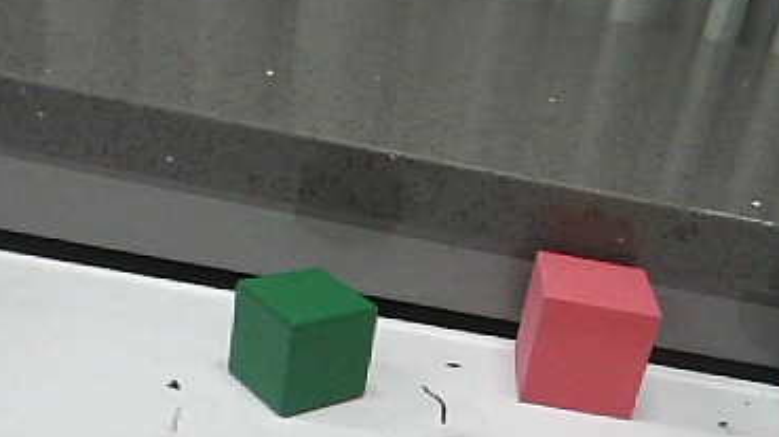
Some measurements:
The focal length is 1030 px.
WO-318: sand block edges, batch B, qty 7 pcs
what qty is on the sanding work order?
The work order lists 7 pcs.

How wide does the green cube seen at [300, 340] measure? I need it in cm.
6.6

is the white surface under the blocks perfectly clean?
No, it has several dark marks and specks on it.

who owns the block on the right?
can't tell from a photo

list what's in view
green cube, pinkish-red cube, white surface, speckled grey slab

